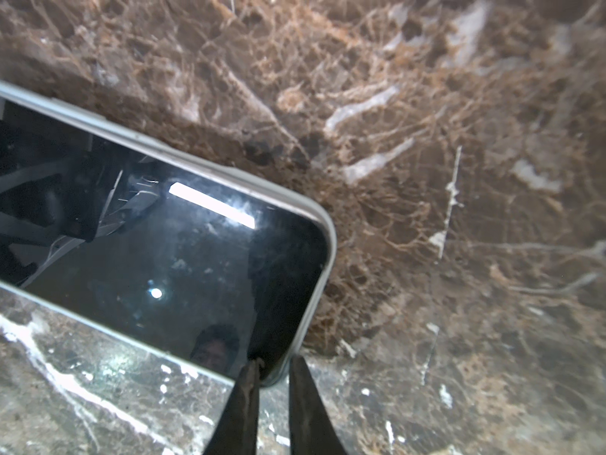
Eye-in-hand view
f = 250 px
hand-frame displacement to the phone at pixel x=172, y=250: Left: 35 millimeters / up: 39 millimeters / forward: 16 millimeters.
